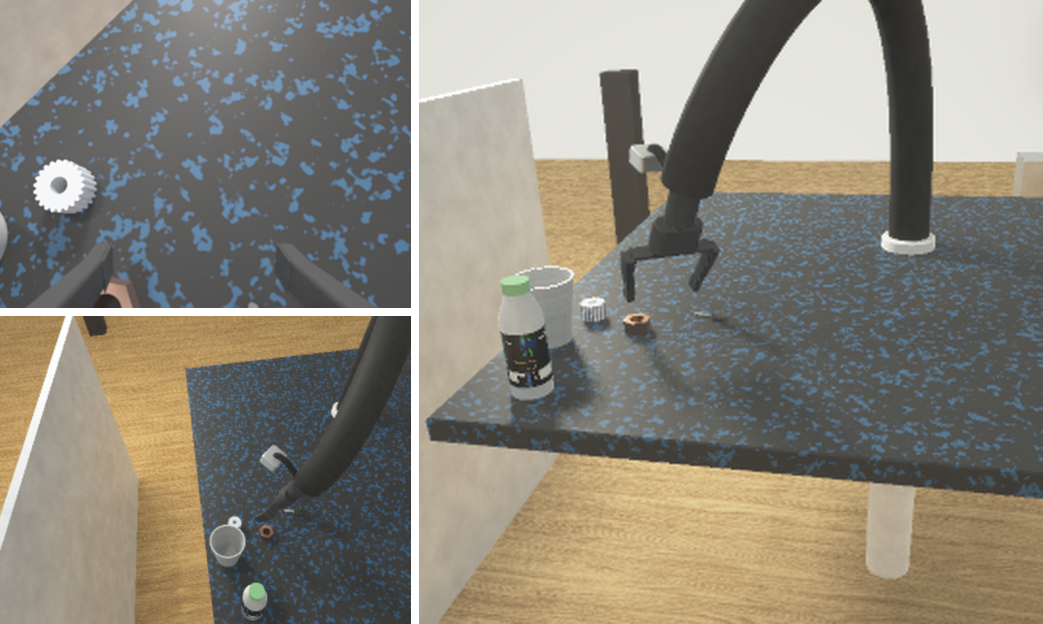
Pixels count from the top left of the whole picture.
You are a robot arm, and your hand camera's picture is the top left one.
Please give distance of the surface at (191, 189) from the gear @ (57, 185).
A: 0.058 meters
B: 0.037 meters
C: 0.023 meters
D: 0.092 meters

D

Which would the camera see as farther away: the surface at (337, 12) or the gear @ (57, 185)?
A: the surface at (337, 12)
B: the gear @ (57, 185)

A

What's the depth to the surface at (176, 302)?
A: 0.184 meters
B: 0.094 meters
C: 0.048 meters

A

Please compute the straight-line distance between the surface at (96, 94) and the surface at (100, 182).
A: 0.688 meters
B: 0.070 meters
C: 0.150 meters
D: 0.321 meters

B

Report the depth value at the surface at (96, 94).
A: 0.327 meters
B: 0.097 meters
C: 0.219 meters
D: 0.146 meters

C

